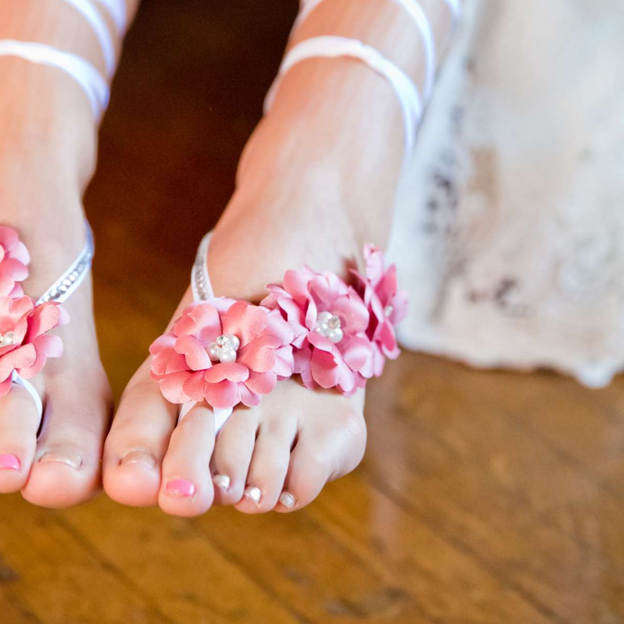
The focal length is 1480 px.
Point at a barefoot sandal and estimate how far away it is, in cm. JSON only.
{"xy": [312, 299], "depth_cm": 53.9}
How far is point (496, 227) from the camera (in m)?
0.714
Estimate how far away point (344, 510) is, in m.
0.612
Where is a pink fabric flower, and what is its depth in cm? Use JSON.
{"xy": [226, 339], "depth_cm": 52.8}
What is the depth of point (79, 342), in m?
0.549
